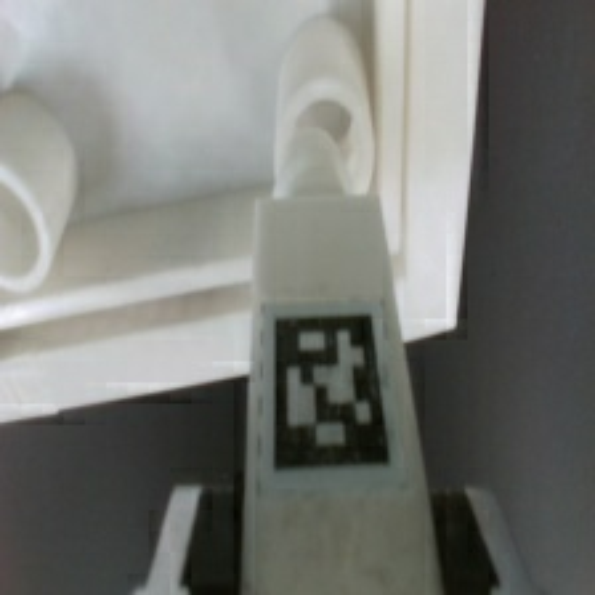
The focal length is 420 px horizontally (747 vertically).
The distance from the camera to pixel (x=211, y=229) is 17.1 cm.
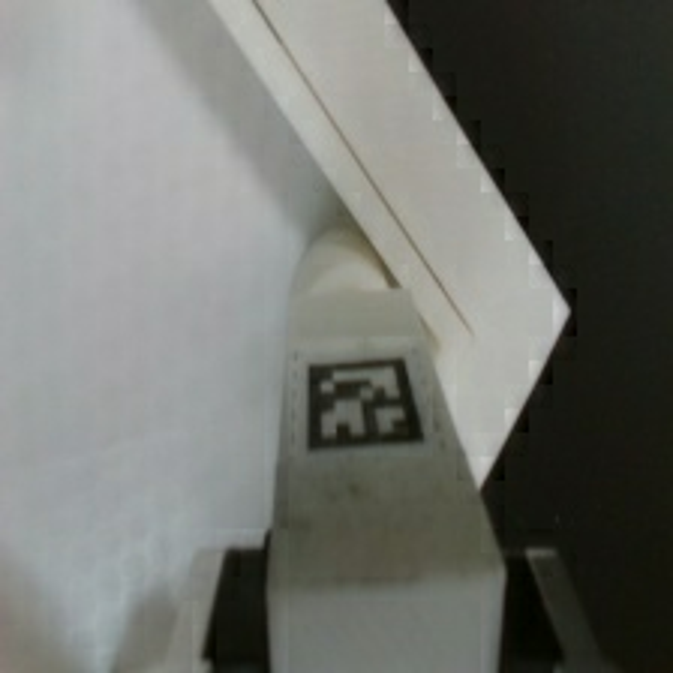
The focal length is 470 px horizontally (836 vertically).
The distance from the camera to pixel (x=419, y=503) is 6.9 cm.
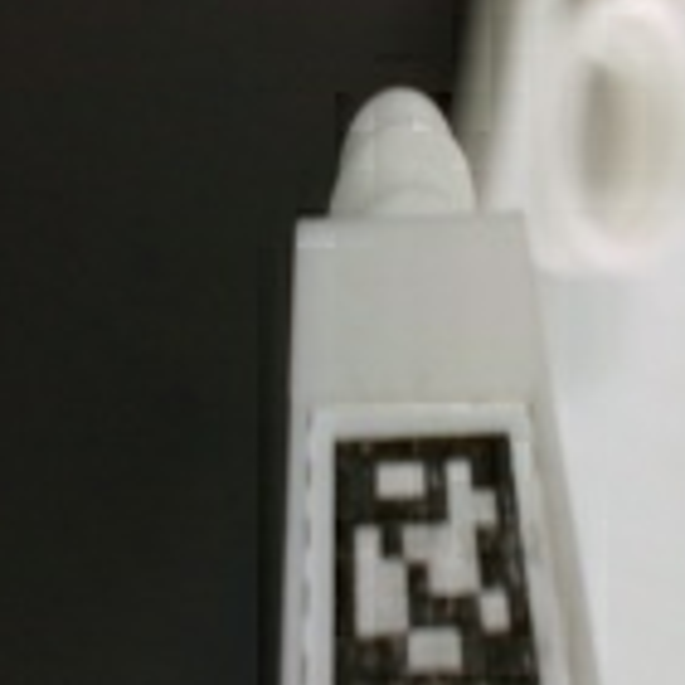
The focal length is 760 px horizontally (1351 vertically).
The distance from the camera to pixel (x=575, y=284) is 17.2 cm.
